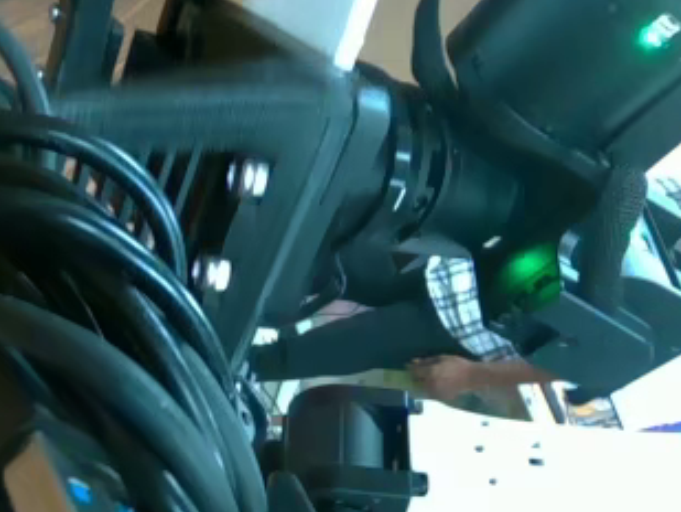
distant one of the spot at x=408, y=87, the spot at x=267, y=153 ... The spot at x=408, y=87
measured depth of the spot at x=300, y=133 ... 0.131 meters
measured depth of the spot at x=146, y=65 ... 0.211 meters
